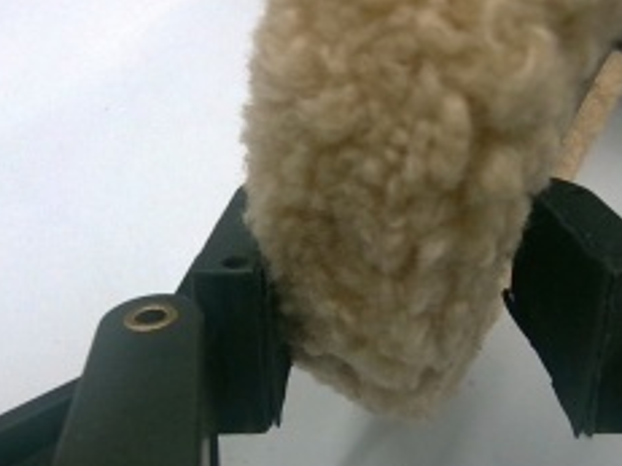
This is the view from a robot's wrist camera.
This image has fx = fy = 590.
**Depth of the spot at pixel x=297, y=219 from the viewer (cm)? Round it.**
8 cm

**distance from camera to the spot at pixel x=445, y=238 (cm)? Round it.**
7 cm

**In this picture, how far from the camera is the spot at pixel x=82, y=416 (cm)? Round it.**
6 cm

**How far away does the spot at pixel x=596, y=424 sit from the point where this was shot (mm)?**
80 mm

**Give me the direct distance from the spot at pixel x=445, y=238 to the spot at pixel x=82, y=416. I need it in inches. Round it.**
2 in

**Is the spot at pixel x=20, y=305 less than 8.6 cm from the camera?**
No

